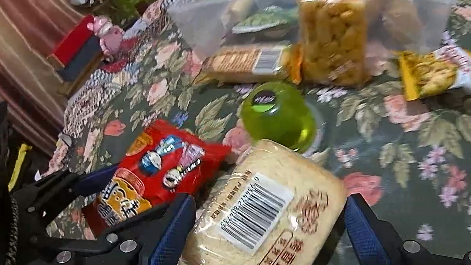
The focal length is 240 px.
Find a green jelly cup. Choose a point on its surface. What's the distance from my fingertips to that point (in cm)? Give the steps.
Where the fingertips would meet: pixel (270, 204), depth: about 12.9 cm
Green jelly cup: pixel (279, 116), depth: about 14.1 cm
Forward = object depth - fingertip depth = 14.1 - 12.9 = 1.2 cm
Right of the fingertips: about 0.5 cm
Down from the fingertips: about -4.9 cm
Straight-line distance = sqrt(forward^2 + right^2 + down^2) = sqrt(1.2^2 + 0.5^2 + (-4.9)^2) = 5.1 cm
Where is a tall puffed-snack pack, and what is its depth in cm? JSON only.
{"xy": [332, 33], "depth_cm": 14.9}
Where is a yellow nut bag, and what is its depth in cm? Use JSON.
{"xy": [439, 71], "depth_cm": 12.9}
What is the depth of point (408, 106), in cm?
15.2
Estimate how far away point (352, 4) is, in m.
0.13
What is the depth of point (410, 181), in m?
0.13
